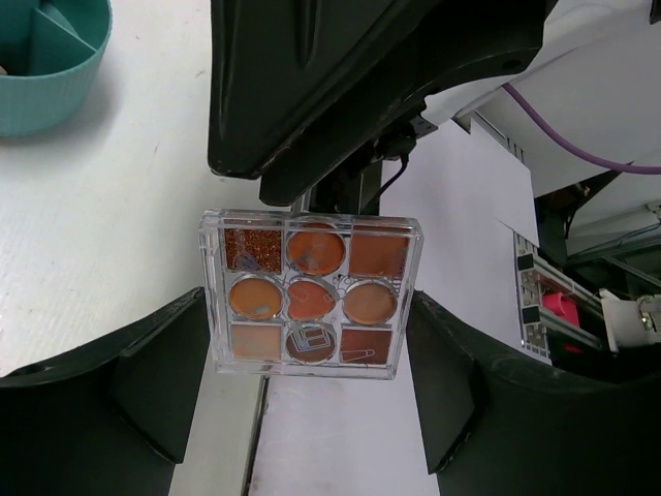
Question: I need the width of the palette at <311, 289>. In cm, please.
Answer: 7.0 centimeters

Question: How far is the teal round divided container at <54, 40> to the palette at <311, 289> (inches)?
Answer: 11.0 inches

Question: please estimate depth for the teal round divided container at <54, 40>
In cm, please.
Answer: 27.8 centimeters

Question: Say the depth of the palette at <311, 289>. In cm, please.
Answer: 13.7 centimeters

